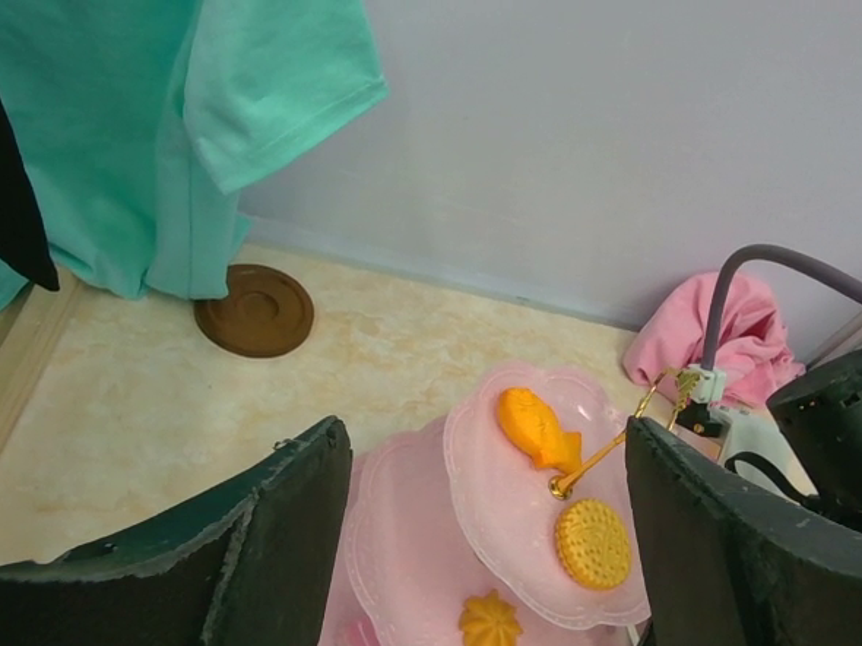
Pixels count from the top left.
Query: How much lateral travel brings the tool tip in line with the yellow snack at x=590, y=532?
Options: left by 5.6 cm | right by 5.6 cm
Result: right by 5.6 cm
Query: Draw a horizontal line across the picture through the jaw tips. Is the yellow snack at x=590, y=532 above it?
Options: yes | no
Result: no
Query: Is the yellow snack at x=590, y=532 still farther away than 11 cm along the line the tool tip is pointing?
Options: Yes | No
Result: No
